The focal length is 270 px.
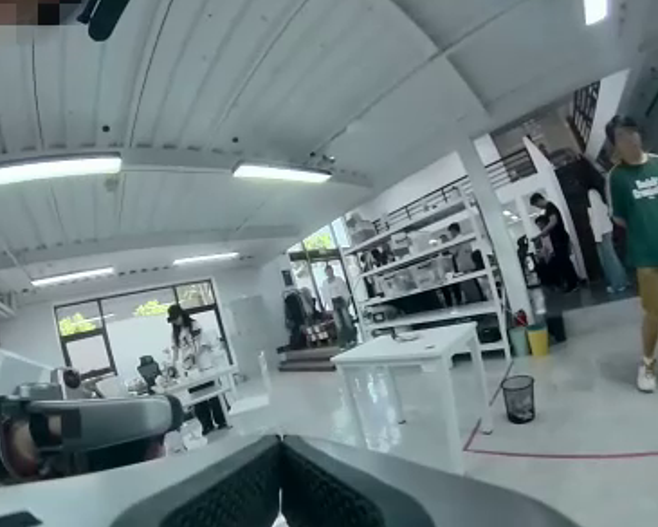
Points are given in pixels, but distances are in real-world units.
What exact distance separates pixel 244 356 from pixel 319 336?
1476mm

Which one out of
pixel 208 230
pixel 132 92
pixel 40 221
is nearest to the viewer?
pixel 132 92

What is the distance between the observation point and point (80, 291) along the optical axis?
10.963ft

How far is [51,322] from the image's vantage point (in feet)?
9.586

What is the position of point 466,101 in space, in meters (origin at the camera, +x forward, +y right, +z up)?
(2.826, 1.559, 1.826)

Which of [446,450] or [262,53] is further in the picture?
[262,53]

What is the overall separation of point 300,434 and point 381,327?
2006mm

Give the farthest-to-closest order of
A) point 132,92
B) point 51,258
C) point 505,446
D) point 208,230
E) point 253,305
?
point 253,305 → point 208,230 → point 51,258 → point 132,92 → point 505,446

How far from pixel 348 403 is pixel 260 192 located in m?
2.859

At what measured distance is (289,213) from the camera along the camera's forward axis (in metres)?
4.646

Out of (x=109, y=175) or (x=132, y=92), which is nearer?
(x=132, y=92)

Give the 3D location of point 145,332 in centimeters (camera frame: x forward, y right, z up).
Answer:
(382.1, -307.1, -110.1)

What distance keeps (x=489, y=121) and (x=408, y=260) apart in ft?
6.480

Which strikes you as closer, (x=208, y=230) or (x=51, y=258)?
(x=51, y=258)

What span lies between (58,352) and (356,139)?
526.9 centimetres

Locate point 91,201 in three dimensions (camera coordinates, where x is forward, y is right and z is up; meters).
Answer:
(2.219, -2.431, 0.752)

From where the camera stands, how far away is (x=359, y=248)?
13.239 ft

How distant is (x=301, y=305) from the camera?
16.688 feet

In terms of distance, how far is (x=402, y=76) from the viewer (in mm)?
2267

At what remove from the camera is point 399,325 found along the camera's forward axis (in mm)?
3641

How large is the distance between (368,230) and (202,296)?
10.474 feet

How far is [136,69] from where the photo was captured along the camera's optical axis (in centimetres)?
132.5

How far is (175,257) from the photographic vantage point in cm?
430.6
